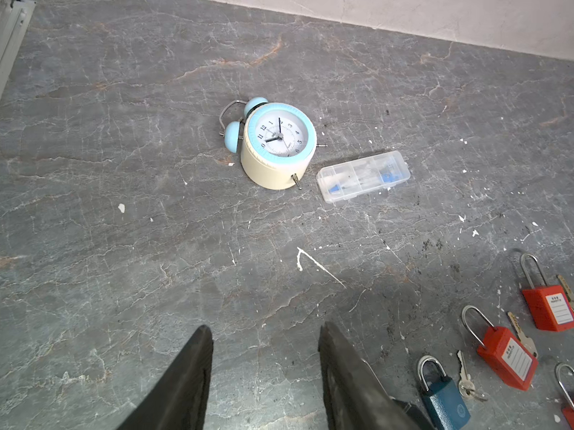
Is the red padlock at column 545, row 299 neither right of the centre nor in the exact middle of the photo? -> No
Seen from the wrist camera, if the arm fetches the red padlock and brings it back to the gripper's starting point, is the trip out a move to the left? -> No
